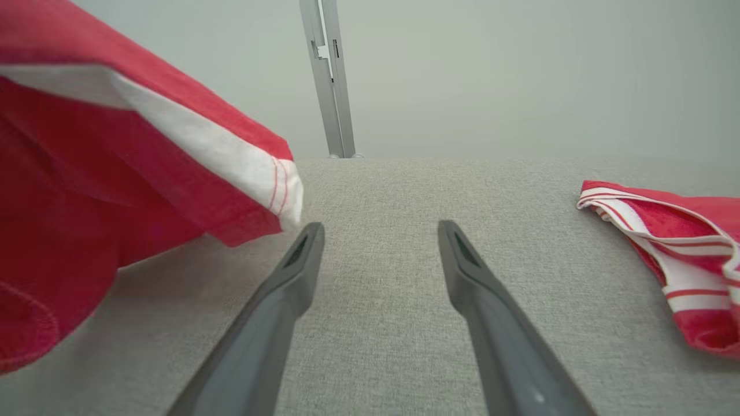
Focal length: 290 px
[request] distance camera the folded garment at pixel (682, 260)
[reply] approx. 18.3 cm
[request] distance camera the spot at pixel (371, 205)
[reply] approx. 29.8 cm
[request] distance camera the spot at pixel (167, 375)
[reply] approx. 17.6 cm
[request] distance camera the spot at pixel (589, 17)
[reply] approx. 49.6 cm
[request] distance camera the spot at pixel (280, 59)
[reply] approx. 65.2 cm
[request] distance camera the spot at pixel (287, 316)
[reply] approx. 7.4 cm
